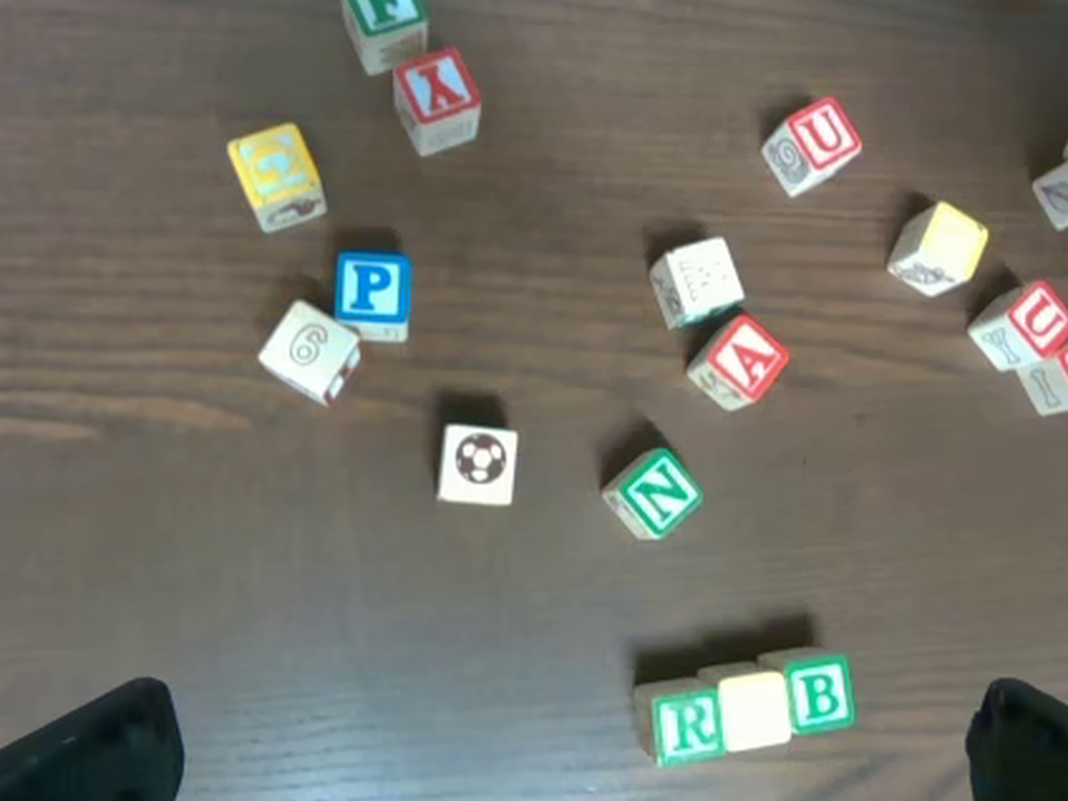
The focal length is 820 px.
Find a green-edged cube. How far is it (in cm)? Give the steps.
Pixel: (817, 668)
Endpoints: (801, 647), (818, 731)
Size in the image = √((818 − 801)² + (731 − 647)²) = 86 px
True size ≈ 3.6 cm
Distance = focal length × true size ÷ size in the image = 820 × 3.6 ÷ 86 = 34.3 cm
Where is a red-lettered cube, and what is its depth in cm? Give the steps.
Pixel: (437, 96)
Endpoints: (400, 117), (475, 87)
Size in the image = √((475 − 400)² + (117 − 87)²) = 81 px
True size ≈ 3.6 cm
Distance = focal length × true size ÷ size in the image = 820 × 3.6 ÷ 81 = 36.4 cm
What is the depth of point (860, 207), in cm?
42.3
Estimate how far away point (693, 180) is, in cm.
40.8
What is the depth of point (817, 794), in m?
0.380
